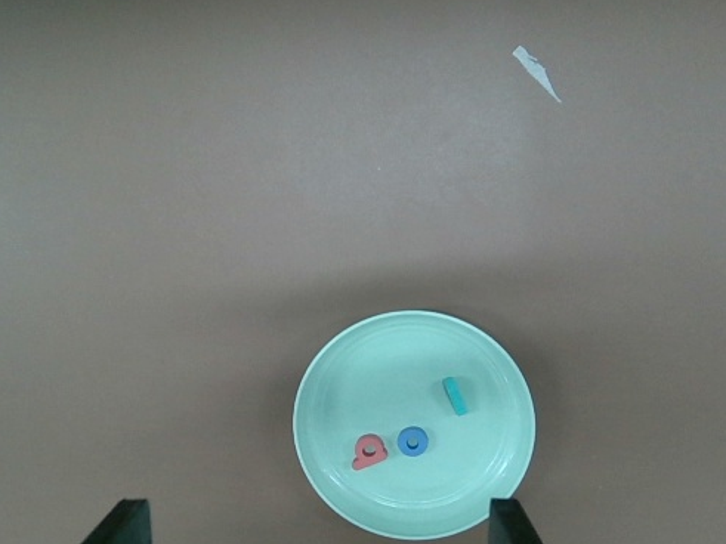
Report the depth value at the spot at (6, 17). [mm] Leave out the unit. 478
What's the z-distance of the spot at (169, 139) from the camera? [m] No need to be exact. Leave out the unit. 0.48
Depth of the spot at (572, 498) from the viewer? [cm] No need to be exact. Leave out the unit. 49
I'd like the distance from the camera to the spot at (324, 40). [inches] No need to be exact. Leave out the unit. 18
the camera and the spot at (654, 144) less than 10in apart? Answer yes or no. No.
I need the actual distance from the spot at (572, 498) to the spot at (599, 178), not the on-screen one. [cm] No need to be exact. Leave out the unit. 27
